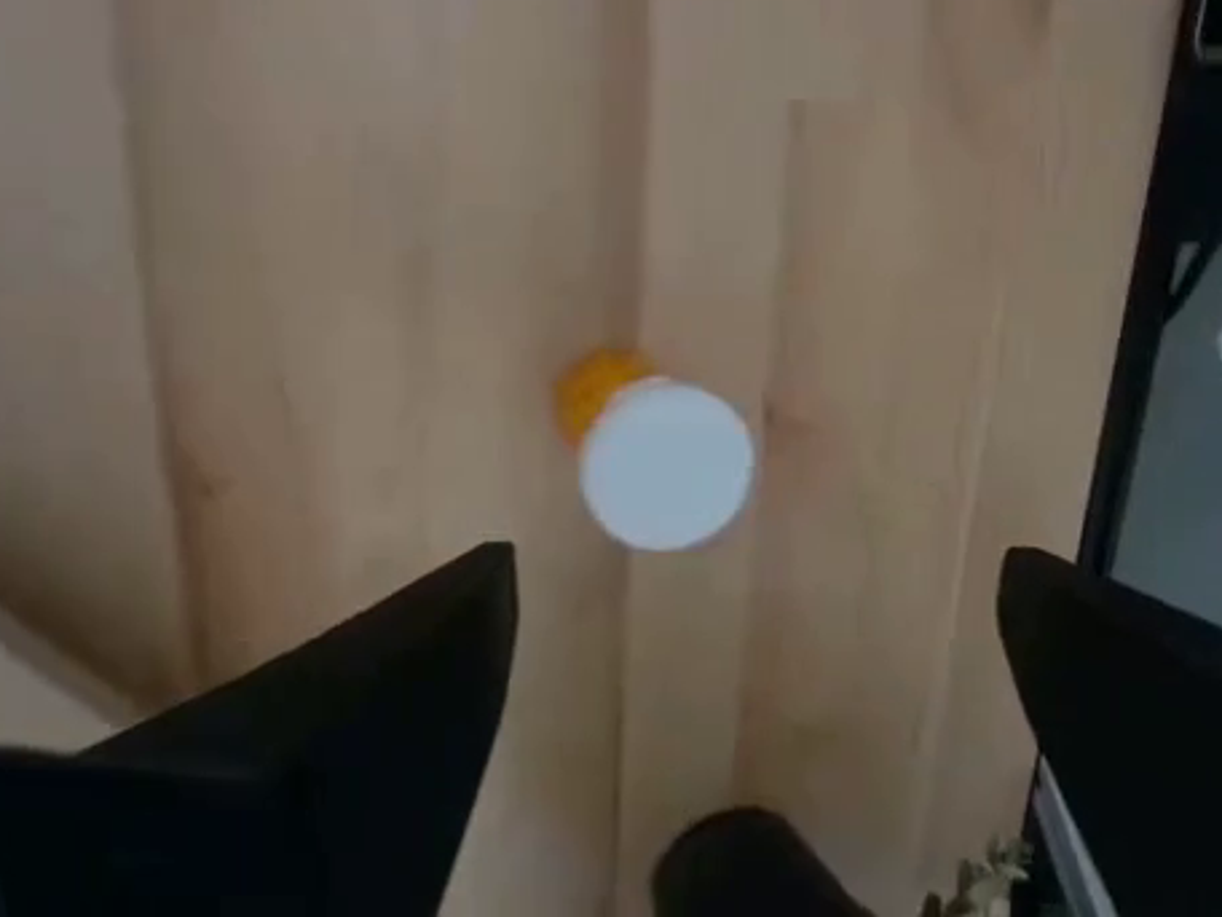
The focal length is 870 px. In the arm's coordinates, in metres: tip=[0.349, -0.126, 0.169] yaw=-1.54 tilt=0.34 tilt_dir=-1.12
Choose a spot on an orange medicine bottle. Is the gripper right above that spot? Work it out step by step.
Orange medicine bottle: pixel (657, 457)
Going straight down, the gripper lands at: (599, 426)
Offset right in the picture ≈ 0.015 m
Offset up in the picture ≈ -0.008 m
Picture right, in the arm's axes = (cos(yaw), sin(yaw)) = (cos(-1.54), sin(-1.54)) = (0.031, -1.000)
Picture up, in the arm's axes = (-sin(yaw), cos(yaw)) = (1.000, 0.031)
Move = offset right × picture right + offset up × picture up = 0.015 × (0.031, -1.000) + (-0.008) × (1.000, 0.031) = (-0.008, -0.015) m
Goal = tip + move = (0.349, -0.126) + (-0.008, -0.015) = (0.341, -0.141) m
Length of the move = √((-0.008)² + (-0.015)²) = 0.017 m
Lined up (within 0.02 m)? 0.017 < 0.02, so yes
